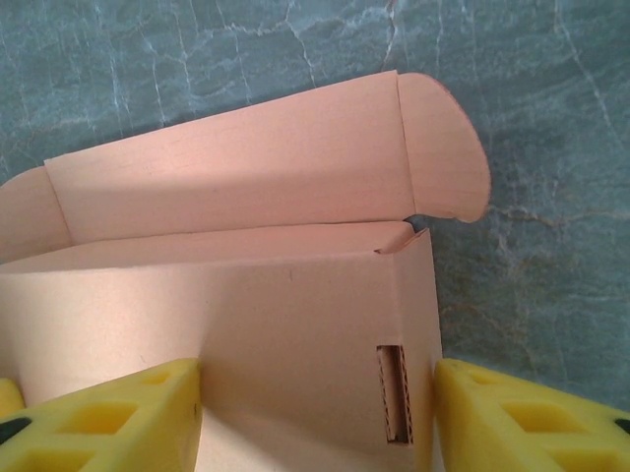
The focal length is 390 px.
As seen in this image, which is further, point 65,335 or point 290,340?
point 65,335

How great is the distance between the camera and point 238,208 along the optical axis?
0.125 m

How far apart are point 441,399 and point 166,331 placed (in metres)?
0.067

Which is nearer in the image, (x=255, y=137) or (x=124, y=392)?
(x=124, y=392)

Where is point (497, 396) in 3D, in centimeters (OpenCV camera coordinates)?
(3.3, 3.0, 7.1)

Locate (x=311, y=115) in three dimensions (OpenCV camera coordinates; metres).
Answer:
(-0.002, -0.034, 0.112)

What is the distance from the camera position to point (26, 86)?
0.550ft

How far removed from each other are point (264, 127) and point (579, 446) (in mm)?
105

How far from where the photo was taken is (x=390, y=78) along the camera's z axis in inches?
4.05

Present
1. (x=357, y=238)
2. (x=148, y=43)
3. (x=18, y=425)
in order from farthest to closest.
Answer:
(x=148, y=43)
(x=357, y=238)
(x=18, y=425)

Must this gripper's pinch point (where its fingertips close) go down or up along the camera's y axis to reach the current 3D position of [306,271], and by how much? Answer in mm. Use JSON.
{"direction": "up", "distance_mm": 27}

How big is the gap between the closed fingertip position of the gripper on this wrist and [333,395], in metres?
0.014

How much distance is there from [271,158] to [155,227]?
0.055m

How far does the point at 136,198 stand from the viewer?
14.1cm

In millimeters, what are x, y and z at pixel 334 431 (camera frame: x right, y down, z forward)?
(3, 42, 81)

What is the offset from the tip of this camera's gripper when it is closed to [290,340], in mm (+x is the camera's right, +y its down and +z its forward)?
(-6, -12, -12)

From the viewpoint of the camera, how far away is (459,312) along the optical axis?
10.6cm

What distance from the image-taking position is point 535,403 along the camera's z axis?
0.230 ft

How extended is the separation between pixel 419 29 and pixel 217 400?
0.107m

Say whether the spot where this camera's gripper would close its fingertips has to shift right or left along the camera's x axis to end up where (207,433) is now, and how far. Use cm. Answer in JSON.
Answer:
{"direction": "left", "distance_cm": 2.8}

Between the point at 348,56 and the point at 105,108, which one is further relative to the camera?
the point at 105,108

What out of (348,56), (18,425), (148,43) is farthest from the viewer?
(148,43)

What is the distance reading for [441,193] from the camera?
10.1 cm

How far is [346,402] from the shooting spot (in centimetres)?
7.8

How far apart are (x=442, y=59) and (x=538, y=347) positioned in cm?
7.9

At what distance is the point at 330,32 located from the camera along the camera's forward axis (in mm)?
111

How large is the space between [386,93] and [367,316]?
2.42 inches
